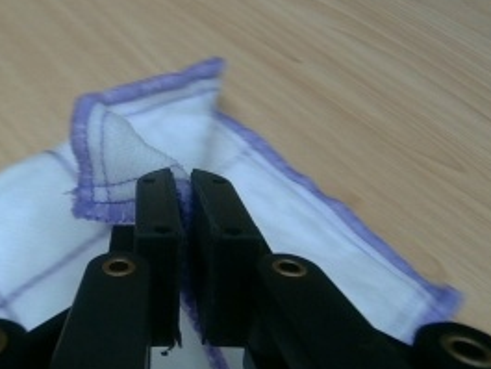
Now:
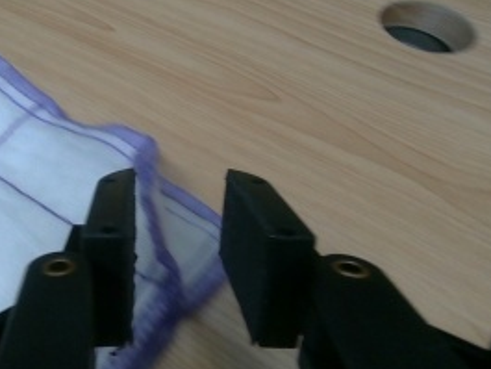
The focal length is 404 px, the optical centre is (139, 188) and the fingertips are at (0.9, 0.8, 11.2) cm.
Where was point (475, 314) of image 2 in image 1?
out of view
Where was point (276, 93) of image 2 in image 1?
[462, 164]
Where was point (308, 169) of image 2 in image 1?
out of view
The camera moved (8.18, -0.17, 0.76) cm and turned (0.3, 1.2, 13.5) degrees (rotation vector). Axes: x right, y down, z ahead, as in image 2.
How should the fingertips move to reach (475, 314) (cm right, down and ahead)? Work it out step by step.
Match in image 1: out of view, so can't triangulate
Depth by eye ~ 13.2 cm
Right of the camera = (x - centre x) * depth / focal length = (475 - 139) * 13.2 / 404 = 11.0 cm
Down from the camera = (y - centre y) * depth / focal length = (314 - 188) * 13.2 / 404 = 4.1 cm
From the fingertips = (right, down, depth) - fingertips = (11.0, 4.1, 13.2) - (0.9, 0.8, 11.2) = (10.1, 3.3, 2.0) cm
Is that point where the fingertips would close? no
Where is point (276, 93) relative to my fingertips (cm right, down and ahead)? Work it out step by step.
Match in image 1: (462, 164)
Lens distortion: small
Corrected for the turn = (462, 164) rotated by (-0.3, -1.2, -13.5) degrees = (434, 94)
Shift in x = 434 - 276 = 158 px
Pixels from centre = 434 - 139 = 295 px
Depth = (focal length * move right - pixels from centre * move ahead) / shift = (404 * 8.18 - 295 * 0.76) / 158 = (3304.72 - 224.2) / 158 = 3080.52 / 158 = 19.5 cm
Right of the camera = (x - centre x) * depth / focal length = (276 - 139) * 19.5 / 404 = 6.6 cm
Down from the camera = (y - centre y) * depth / focal length = (93 - 188) * 19.5 / 404 = -4.6 cm
From the fingertips = (right, down, depth) - fingertips = (6.6, -4.6, 19.5) - (0.9, 0.8, 11.2) = (5.7, -5.4, 8.3) cm
Is that point where the fingertips would close? no
